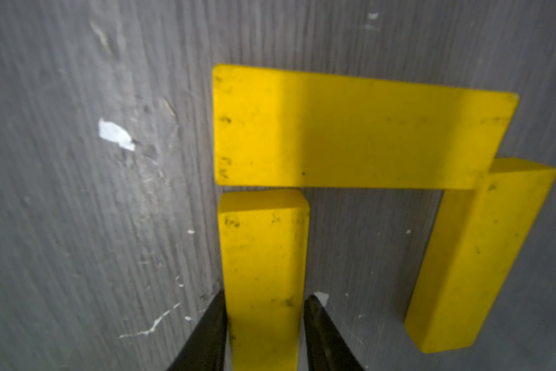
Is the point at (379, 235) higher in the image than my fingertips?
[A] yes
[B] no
A
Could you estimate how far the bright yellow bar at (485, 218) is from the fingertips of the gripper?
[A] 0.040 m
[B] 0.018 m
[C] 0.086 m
C
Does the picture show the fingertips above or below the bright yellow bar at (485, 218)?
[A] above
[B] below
B
